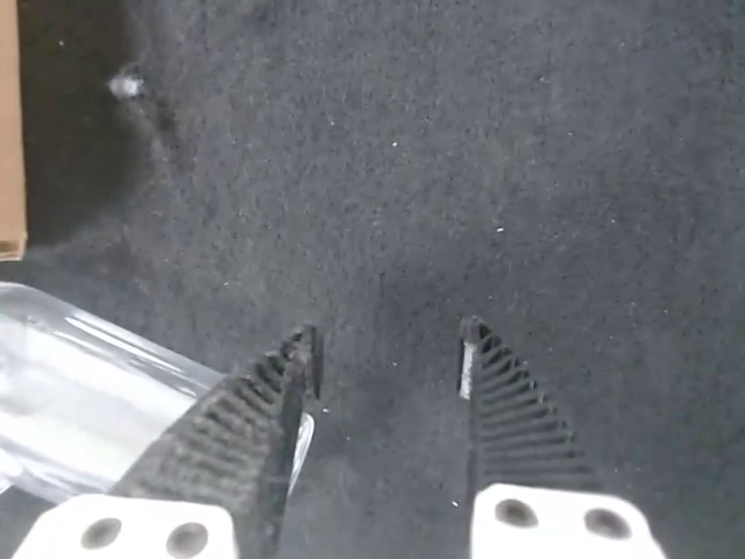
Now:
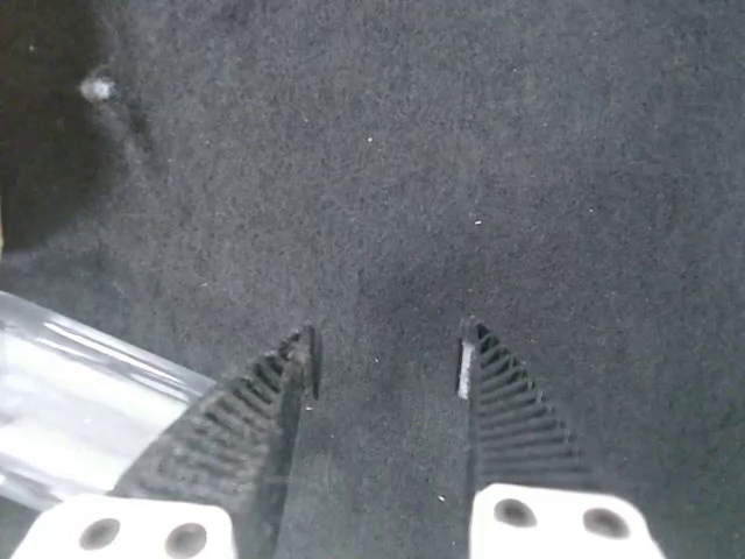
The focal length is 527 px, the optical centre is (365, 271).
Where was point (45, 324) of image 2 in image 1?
[67, 319]
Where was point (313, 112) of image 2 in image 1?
[340, 115]
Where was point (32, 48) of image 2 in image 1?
[61, 43]
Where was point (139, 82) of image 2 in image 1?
[167, 80]
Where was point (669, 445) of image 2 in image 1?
[684, 456]
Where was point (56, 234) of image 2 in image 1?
[80, 230]
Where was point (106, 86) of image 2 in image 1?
[135, 84]
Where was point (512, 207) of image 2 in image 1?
[535, 215]
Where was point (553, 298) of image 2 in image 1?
[573, 307]
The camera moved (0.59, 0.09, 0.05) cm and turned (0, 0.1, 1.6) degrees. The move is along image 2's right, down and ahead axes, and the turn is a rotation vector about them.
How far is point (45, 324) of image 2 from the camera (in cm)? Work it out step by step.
Same point in image 1: (67, 319)
Lens distortion: small
Without the rotation = (67, 319) rotated by (0, -0.1, -1.6) degrees = (67, 327)
Parallax in x = 67 - 45 = 22 px
Pixels from centre = 67 - 365 = -298 px
Depth = (focal length * move right - pixels from centre * move ahead) / parallax = (527 * 0.59 - (-298) * 0.05) / 22 = (310.93 - (-14.9)) / 22 = 325.83 / 22 = 14.8 cm
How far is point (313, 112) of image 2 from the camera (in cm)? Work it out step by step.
Same point in image 1: (340, 115)
Lens distortion: small
Without the rotation = (340, 115) rotated by (0, -0.1, -1.6) degrees = (335, 116)
Parallax in x = 335 - 313 = 22 px
Pixels from centre = 335 - 365 = -30 px
Depth = (focal length * move right - pixels from centre * move ahead) / parallax = (527 * 0.59 - (-30) * 0.05) / 22 = (310.93 - (-1.5)) / 22 = 312.43 / 22 = 14.2 cm
